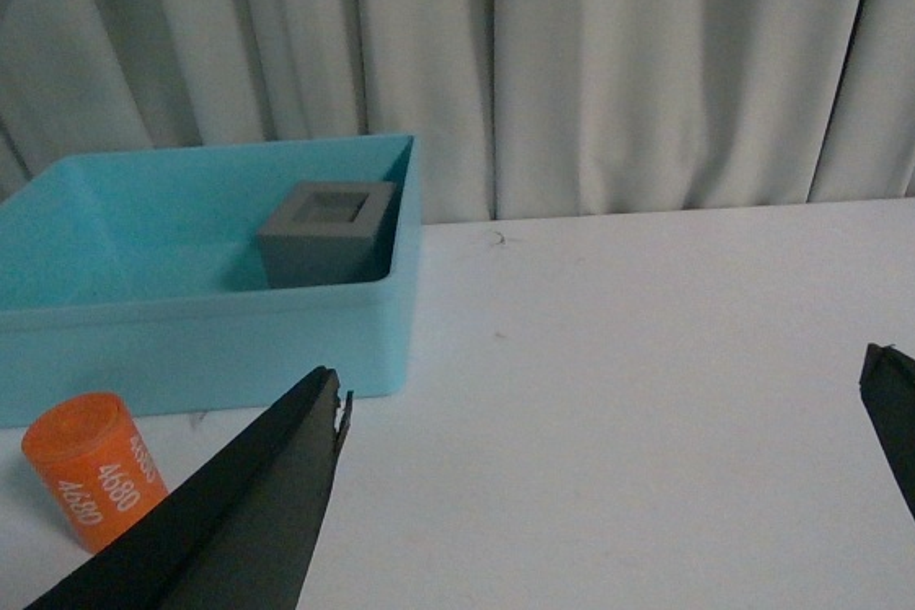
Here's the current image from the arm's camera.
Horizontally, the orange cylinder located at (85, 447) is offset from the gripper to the left.
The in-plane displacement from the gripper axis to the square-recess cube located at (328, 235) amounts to 15.3 centimeters left and 17.8 centimeters down.
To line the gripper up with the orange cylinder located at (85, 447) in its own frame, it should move 22.7 centimeters left and 18.7 centimeters down.
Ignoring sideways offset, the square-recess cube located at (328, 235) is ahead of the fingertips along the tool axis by 33.8 centimeters.
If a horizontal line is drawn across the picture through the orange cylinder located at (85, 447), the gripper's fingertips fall above it.
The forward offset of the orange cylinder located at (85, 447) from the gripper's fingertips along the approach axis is 14.6 centimeters.
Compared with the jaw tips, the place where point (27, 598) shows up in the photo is lower.
